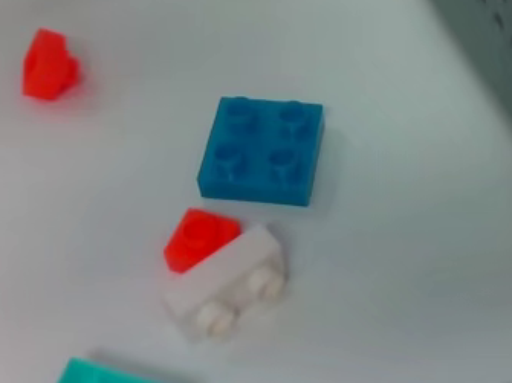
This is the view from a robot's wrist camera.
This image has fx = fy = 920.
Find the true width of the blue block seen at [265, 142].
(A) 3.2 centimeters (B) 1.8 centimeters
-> (A)
